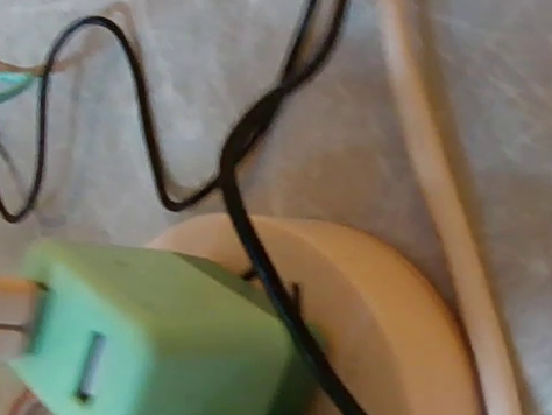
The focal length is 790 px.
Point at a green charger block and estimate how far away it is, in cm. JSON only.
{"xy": [157, 354], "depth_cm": 12.5}
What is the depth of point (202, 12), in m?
0.221
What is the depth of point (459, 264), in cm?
16.2
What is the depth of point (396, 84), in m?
0.177
